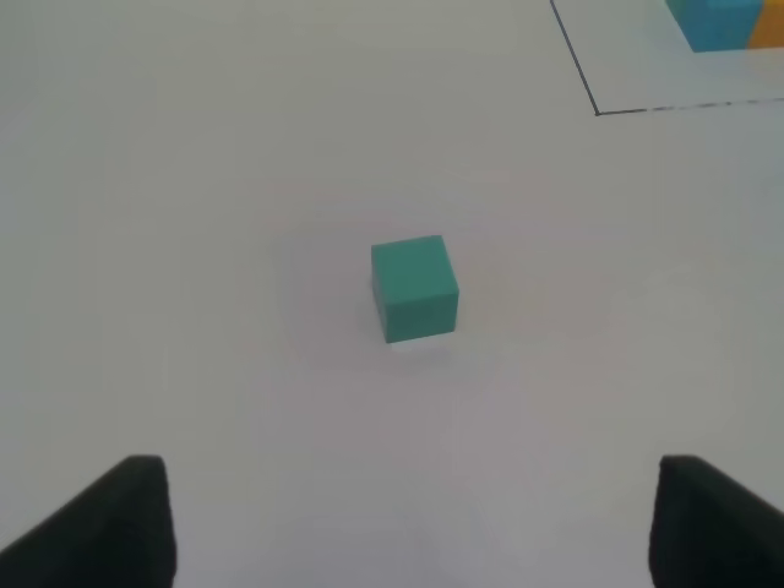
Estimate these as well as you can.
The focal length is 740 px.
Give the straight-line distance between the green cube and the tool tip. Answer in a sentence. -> I'd put it at 26.0 centimetres.
